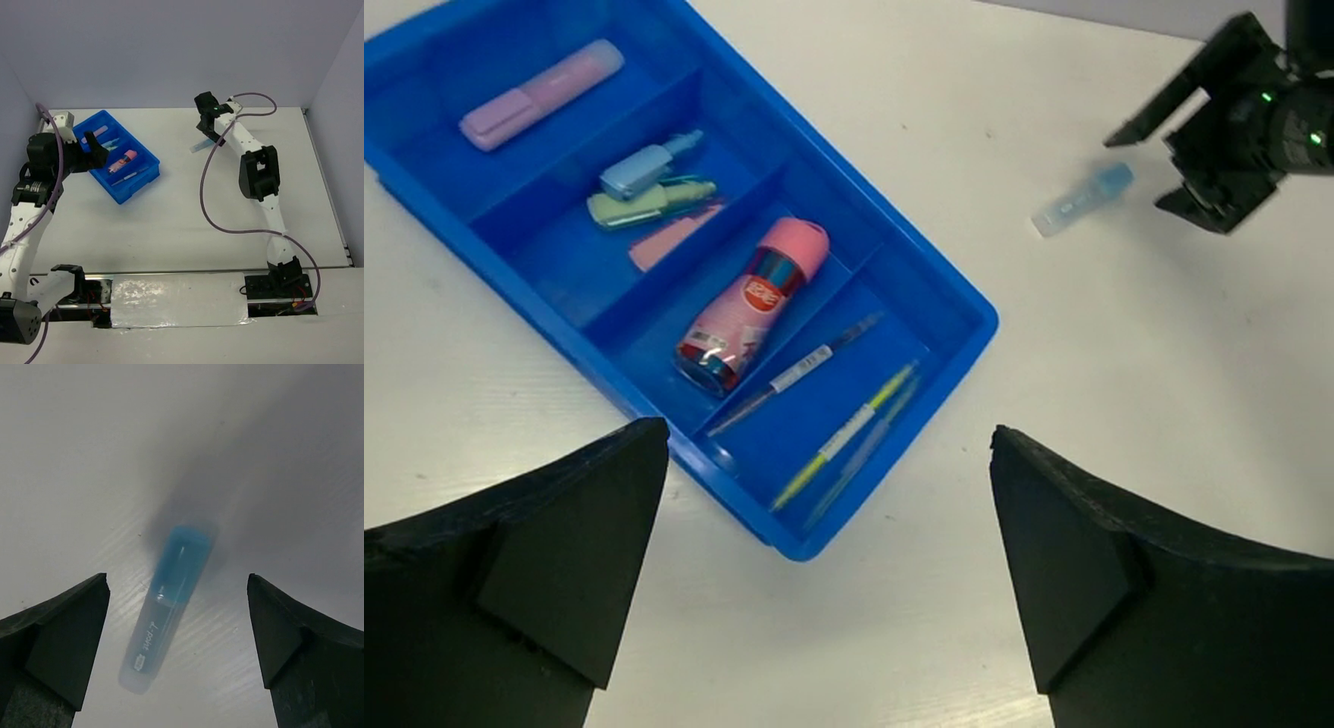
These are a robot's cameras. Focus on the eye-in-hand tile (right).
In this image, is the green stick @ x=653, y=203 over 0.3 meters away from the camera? Yes.
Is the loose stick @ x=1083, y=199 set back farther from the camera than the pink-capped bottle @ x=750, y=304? Yes.
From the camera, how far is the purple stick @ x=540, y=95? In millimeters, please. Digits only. 382
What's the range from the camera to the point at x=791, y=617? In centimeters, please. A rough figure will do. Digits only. 38
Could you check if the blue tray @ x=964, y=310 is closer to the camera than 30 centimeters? No.
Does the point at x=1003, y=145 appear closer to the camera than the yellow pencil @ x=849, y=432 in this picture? No.
